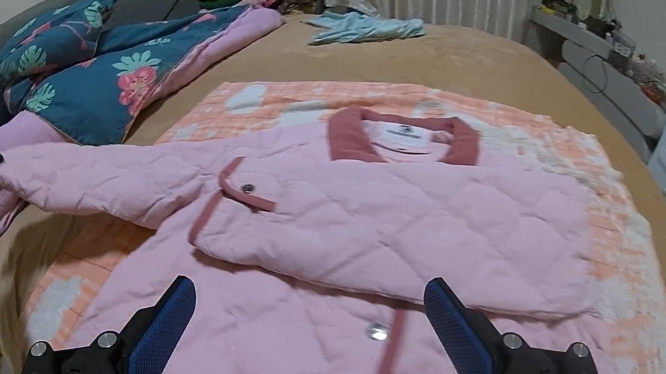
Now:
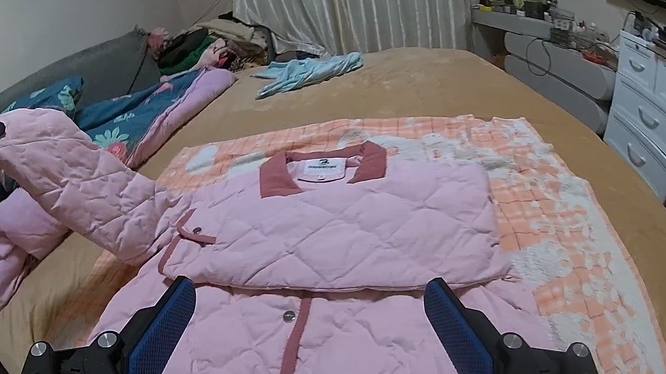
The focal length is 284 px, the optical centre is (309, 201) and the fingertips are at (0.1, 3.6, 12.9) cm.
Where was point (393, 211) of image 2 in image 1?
[503, 213]
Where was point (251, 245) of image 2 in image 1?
[329, 225]
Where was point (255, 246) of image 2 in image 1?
[336, 227]
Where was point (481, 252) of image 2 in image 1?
[581, 281]
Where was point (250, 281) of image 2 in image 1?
[328, 277]
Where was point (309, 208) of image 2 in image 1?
[406, 187]
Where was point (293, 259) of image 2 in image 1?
[391, 255]
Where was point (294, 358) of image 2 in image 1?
out of view
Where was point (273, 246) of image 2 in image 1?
[362, 233]
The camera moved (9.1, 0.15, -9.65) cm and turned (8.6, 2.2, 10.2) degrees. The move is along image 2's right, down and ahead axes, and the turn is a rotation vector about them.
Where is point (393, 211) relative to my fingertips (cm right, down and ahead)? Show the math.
Match in image 1: (503, 213)
Lens distortion: too large to triangulate
Depth by eye: about 35.2 cm
Right of the camera: about 10.8 cm
Down from the camera: about 1.3 cm
From the fingertips = (right, down, depth) - fingertips = (10.8, 1.3, 35.2) - (0.1, 3.6, 12.9) = (10.7, -2.3, 22.3) cm
Between the fingers? no
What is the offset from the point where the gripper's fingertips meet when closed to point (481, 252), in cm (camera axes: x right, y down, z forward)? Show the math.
Match in image 1: (581, 281)
Lens distortion: too large to triangulate
Depth by eye: about 27.6 cm
Right of the camera: about 19.6 cm
Down from the camera: about 5.8 cm
From the fingertips = (right, down, depth) - fingertips = (19.6, 5.8, 27.6) - (0.1, 3.6, 12.9) = (19.5, 2.2, 14.7) cm
Between the fingers? no
